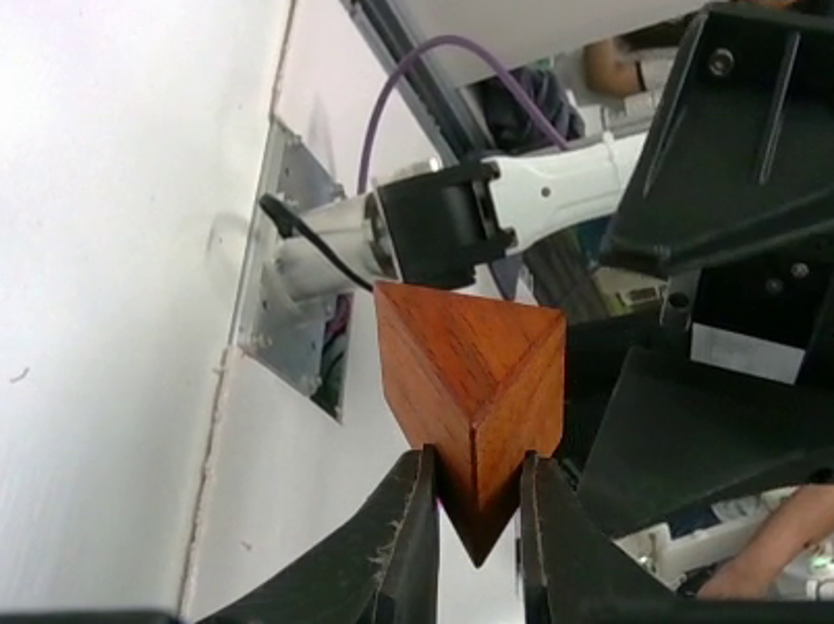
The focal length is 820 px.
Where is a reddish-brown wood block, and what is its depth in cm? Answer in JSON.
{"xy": [471, 365], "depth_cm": 13.6}
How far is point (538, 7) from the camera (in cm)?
98.8
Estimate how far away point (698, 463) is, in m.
0.215
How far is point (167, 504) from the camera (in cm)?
45.2
